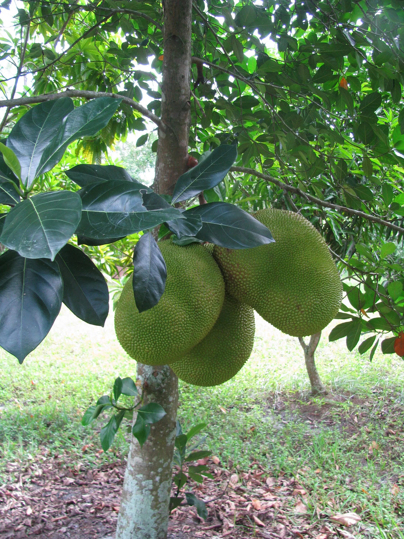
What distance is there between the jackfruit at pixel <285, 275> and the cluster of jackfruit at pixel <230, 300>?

0.16 m

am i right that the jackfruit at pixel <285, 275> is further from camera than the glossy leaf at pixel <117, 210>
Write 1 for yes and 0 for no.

1

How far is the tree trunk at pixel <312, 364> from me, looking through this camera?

3.43 m

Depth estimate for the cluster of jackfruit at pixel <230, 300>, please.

1.34 m

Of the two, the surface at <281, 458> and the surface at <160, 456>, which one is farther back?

the surface at <281, 458>

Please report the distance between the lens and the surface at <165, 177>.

1.36 m

